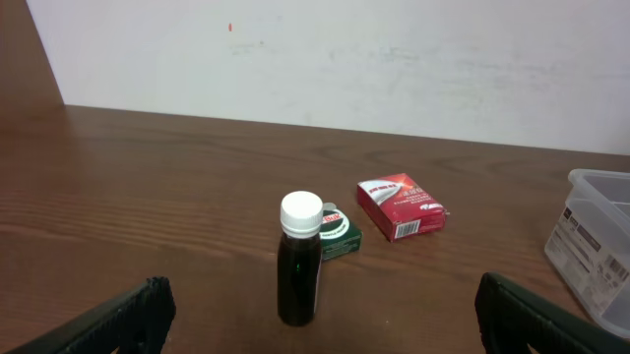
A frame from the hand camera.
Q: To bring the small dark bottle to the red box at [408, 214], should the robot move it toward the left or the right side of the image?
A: right
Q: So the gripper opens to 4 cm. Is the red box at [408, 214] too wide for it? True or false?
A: true
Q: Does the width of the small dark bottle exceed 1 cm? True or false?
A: true
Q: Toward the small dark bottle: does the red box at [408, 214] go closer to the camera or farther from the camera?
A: closer
